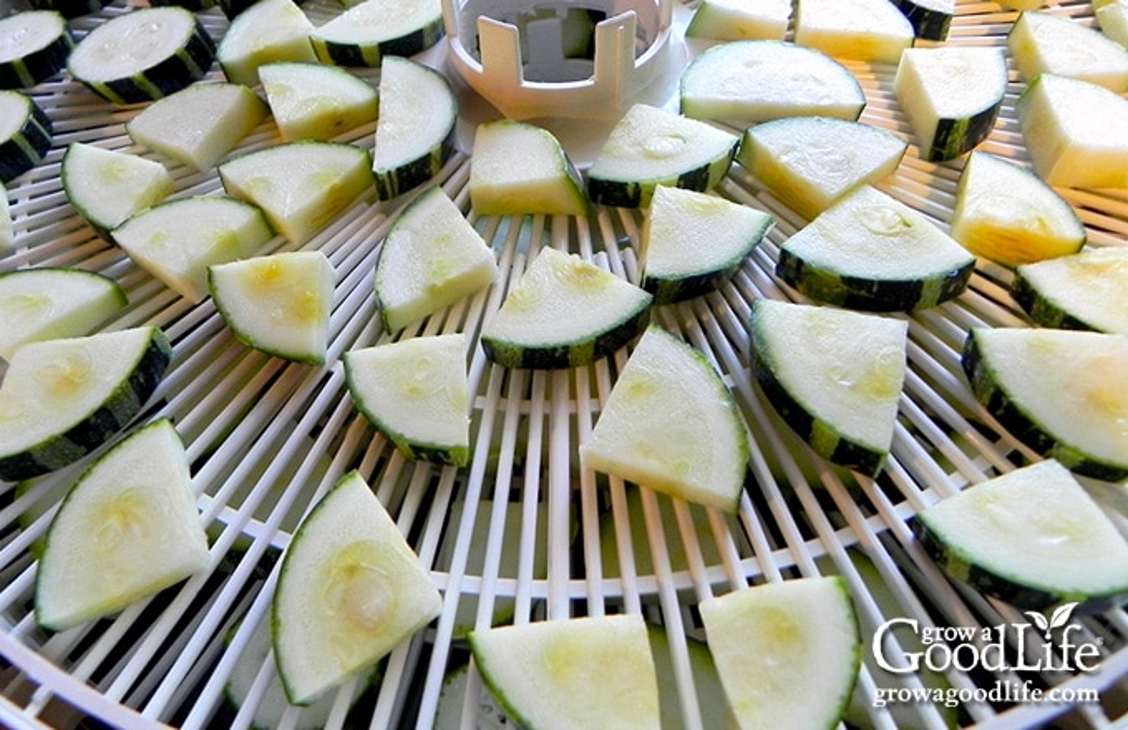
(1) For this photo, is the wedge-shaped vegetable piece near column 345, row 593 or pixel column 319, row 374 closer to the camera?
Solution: the wedge-shaped vegetable piece near column 345, row 593
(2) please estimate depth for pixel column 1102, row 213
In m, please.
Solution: 0.267m
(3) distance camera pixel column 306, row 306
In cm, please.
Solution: 24.7cm
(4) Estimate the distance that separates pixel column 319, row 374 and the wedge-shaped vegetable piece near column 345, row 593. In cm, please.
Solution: 5.8cm
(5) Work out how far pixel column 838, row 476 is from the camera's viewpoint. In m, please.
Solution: 0.227m
